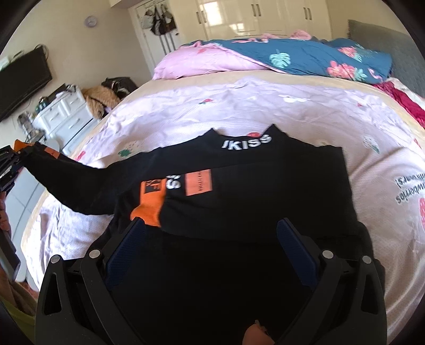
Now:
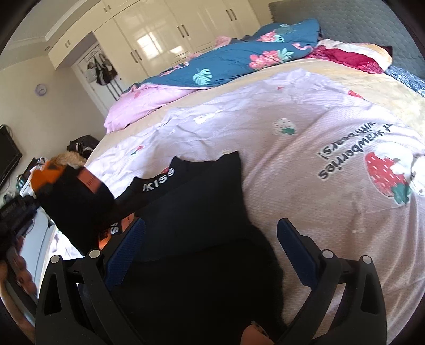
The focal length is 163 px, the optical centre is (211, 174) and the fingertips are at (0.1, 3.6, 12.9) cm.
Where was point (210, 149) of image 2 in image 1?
[304, 132]
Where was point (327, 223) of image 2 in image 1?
[400, 239]
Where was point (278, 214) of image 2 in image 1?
[373, 219]
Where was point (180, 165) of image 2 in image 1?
[278, 135]
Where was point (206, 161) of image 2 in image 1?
[306, 143]
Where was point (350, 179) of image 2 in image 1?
[411, 211]
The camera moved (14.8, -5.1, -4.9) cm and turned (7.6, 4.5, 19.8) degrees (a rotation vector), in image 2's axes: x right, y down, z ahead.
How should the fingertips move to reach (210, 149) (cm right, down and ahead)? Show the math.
Match in image 1: (304, 132)
Lens distortion: too large to triangulate
Depth by eye ~ 38.1 cm
Right of the camera = (x - centre x) * depth / focal length = (210 - 211) * 38.1 / 163 = -0.2 cm
Down from the camera = (y - centre y) * depth / focal length = (149 - 174) * 38.1 / 163 = -5.8 cm
From the fingertips = (right, down, depth) - fingertips = (-0.2, -5.8, 38.1) - (0.1, 3.6, 12.9) = (-0.3, -9.4, 25.2) cm
Between the fingers? no
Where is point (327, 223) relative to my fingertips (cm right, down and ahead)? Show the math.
Match in image 1: (400, 239)
Lens distortion: too large to triangulate
Depth by eye ~ 15.8 cm
Right of the camera ~ 14.5 cm
Down from the camera ~ 6.1 cm
From the fingertips = (right, down, depth) - fingertips = (14.5, 6.1, 15.8) - (0.1, 3.6, 12.9) = (14.4, 2.5, 2.9) cm
Between the fingers? no
